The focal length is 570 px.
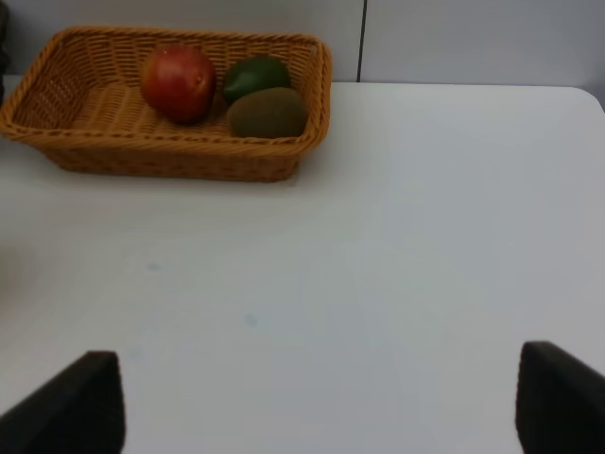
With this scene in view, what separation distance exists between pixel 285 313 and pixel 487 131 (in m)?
0.318

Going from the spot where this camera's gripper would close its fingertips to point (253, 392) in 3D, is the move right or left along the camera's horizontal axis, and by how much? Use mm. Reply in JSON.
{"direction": "left", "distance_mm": 37}

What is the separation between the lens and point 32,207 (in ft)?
1.731

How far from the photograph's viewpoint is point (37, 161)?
22.60 inches

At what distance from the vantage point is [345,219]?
519 mm

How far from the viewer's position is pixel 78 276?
471 millimetres

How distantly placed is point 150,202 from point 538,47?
0.457 metres

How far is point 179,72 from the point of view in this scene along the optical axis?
1.806ft

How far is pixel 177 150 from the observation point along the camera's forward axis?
492mm

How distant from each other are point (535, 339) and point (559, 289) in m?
0.057

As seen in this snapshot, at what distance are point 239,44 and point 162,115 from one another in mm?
114

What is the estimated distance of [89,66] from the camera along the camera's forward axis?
64.0 cm

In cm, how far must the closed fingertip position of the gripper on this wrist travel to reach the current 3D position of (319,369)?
30.1

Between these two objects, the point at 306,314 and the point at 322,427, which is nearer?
the point at 322,427

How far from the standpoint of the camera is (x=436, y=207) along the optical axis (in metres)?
0.531

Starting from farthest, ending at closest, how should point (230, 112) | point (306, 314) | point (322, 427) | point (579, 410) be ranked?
point (230, 112) → point (306, 314) → point (322, 427) → point (579, 410)

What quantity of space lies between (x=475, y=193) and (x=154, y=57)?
1.101 ft

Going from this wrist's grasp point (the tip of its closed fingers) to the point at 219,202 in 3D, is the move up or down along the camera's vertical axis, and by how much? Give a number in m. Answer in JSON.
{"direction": "up", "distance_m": 0.057}

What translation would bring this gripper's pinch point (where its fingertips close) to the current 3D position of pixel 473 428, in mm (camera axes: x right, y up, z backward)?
(110, -101, -263)

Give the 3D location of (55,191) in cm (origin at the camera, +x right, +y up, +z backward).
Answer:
(-23.2, 3.7, -54.3)

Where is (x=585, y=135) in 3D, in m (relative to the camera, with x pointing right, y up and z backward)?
(0.301, 0.101, -0.608)

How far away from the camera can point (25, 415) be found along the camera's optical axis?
0.091 m

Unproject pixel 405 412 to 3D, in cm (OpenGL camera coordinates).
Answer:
(7.1, -12.4, -39.1)

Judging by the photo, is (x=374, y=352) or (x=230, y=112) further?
(x=230, y=112)

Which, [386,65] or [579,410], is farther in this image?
[386,65]

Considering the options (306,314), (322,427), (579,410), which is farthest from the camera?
(306,314)

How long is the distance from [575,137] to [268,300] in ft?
1.252
